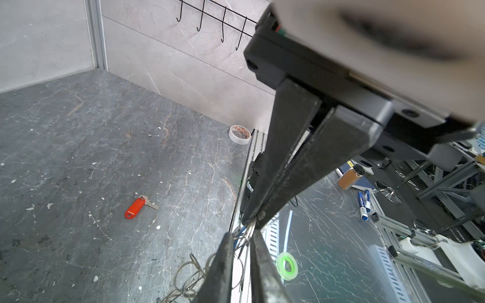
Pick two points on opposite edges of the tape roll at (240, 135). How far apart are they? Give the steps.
Real span: about 9.5 cm
Edge pixels: (228, 131), (250, 138)
Span in the image = sqrt((250 - 228)^2 + (138 - 131)^2) = 23 px
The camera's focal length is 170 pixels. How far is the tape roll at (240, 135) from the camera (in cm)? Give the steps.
Distance from the camera = focal length * real span / span in the image = 170 * 9.5 / 23 = 70.2 cm
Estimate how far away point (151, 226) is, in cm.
36.3
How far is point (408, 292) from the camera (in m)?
0.463
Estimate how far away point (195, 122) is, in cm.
67.9
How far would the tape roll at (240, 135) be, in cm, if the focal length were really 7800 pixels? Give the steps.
Distance from the camera = focal length * real span / span in the image = 7800 * 9.5 / 23 = 3221.7 cm
